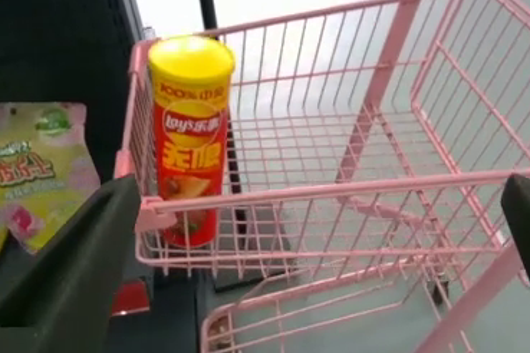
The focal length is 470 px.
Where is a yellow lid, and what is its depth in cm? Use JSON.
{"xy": [193, 58], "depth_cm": 36.9}
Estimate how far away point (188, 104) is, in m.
0.374
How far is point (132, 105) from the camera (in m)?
0.500
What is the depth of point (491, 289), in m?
0.481
